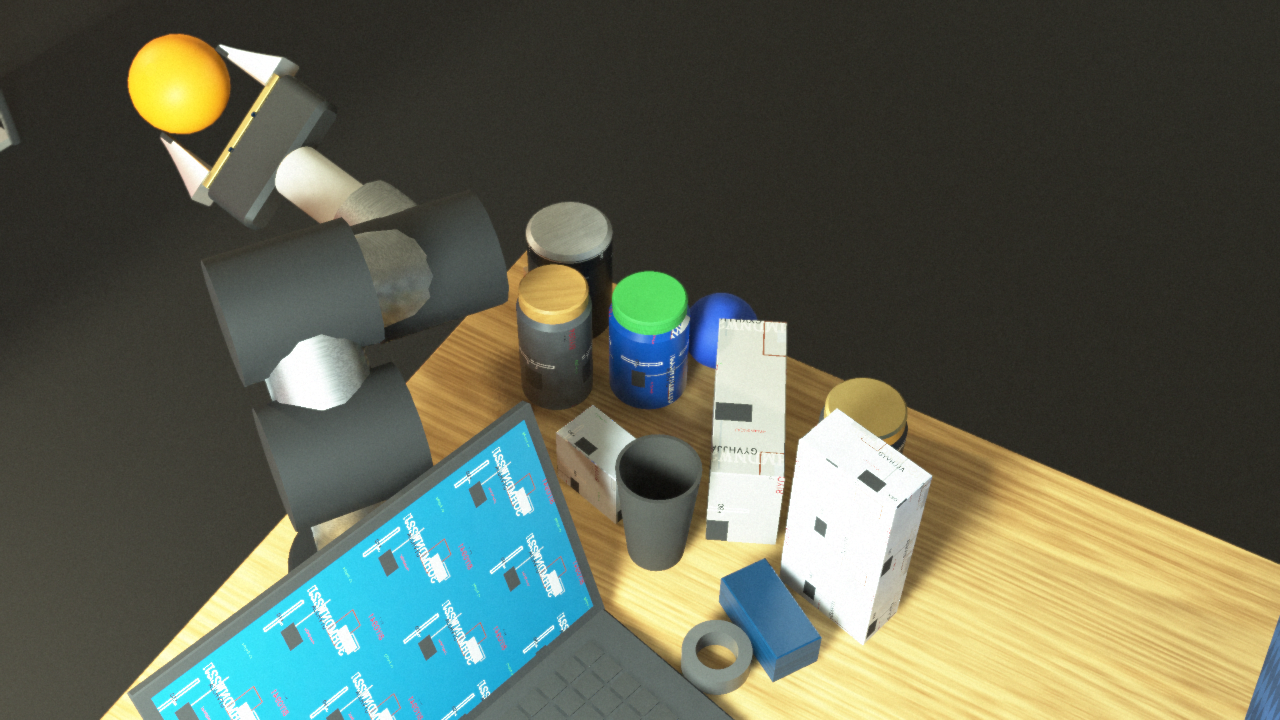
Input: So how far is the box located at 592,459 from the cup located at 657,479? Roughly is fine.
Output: about 5 centimetres
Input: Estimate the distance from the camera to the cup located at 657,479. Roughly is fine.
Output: about 116 centimetres
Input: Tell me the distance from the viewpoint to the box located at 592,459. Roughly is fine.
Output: about 117 centimetres
